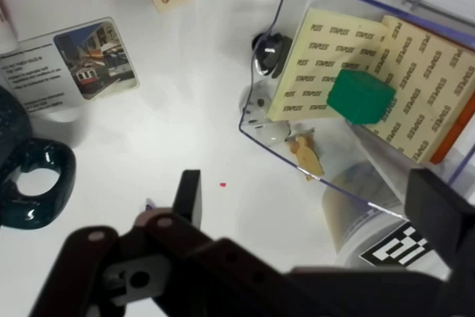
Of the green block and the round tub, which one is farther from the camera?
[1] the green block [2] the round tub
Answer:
2
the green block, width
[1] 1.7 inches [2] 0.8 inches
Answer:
1
